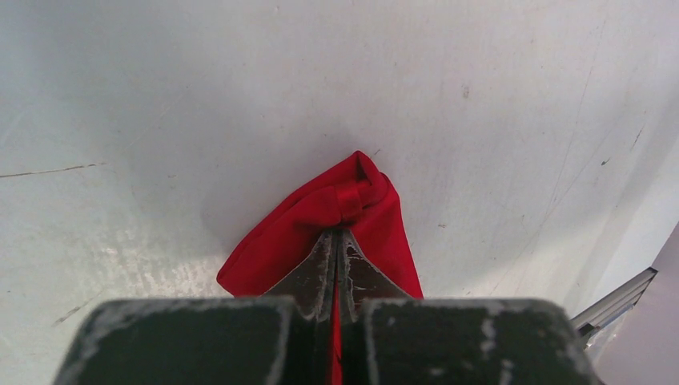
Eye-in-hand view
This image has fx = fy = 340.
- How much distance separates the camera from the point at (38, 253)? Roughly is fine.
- 0.10 m
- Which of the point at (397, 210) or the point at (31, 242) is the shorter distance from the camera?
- the point at (31, 242)
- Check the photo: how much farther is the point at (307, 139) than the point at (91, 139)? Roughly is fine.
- 0.04 m
